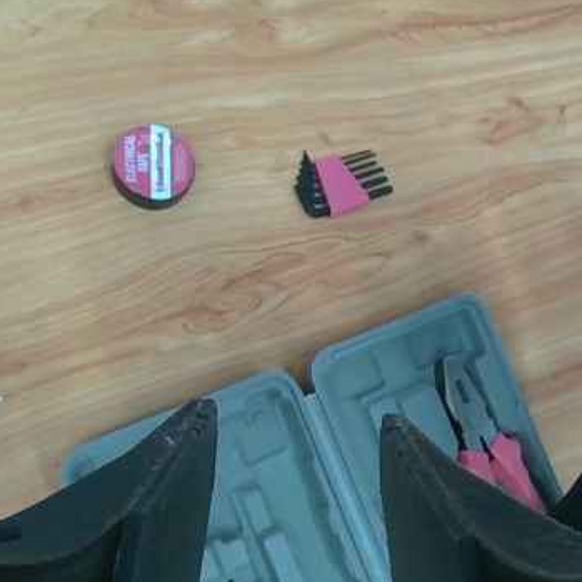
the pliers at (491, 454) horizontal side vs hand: Right
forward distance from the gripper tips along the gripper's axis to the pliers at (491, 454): 4 inches
